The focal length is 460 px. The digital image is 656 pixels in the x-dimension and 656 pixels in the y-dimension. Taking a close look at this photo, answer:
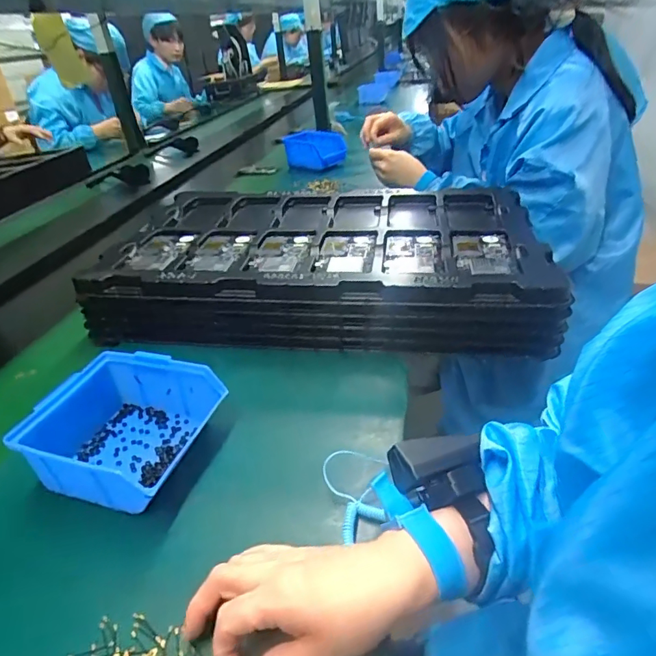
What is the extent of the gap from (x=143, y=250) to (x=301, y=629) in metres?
0.50

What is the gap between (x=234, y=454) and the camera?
16.60 inches

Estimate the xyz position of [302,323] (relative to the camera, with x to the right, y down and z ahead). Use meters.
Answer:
(-0.028, -0.005, 0.520)

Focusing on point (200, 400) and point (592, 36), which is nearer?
point (200, 400)

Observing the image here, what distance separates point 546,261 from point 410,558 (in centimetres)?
38.6

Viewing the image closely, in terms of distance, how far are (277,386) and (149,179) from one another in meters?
1.00

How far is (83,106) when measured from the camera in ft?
5.57

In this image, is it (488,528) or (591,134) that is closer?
(488,528)

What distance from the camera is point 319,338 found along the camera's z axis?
52.7cm

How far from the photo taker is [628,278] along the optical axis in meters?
0.82

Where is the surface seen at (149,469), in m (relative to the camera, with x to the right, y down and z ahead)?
(-0.155, 0.123, 0.400)

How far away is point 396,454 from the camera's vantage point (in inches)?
12.35

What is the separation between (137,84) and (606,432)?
2615 millimetres

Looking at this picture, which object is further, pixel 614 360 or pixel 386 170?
pixel 386 170

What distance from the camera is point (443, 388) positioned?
37.62 inches

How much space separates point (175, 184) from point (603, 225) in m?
0.99

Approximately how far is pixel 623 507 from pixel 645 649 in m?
0.05

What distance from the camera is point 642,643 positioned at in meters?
0.17

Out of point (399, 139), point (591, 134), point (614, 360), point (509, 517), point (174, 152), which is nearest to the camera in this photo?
point (614, 360)

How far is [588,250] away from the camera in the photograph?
787 mm

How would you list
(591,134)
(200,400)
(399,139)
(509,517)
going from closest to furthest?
(509,517) → (200,400) → (591,134) → (399,139)

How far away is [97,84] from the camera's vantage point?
1.85 meters

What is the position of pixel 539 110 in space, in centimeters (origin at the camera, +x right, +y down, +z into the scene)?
(31.3, -32.3, 68.2)
